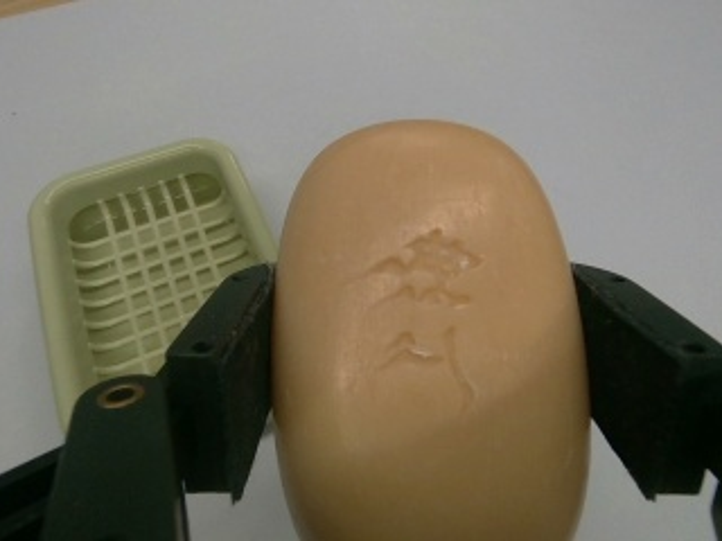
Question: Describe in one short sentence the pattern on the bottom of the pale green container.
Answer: It has an open grid of crisscrossing bars.

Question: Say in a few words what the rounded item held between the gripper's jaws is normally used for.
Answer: Washing hands or body

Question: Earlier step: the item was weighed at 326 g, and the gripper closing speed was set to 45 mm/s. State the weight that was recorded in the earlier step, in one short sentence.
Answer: The recorded weight was 326 g.

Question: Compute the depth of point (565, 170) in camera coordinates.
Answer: 25.2 cm

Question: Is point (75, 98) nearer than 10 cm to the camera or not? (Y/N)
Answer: N

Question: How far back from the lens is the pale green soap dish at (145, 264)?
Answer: 20.2 cm

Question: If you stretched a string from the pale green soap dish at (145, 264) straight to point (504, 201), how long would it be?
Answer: 16.3 cm

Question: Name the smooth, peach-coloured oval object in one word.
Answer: Soap

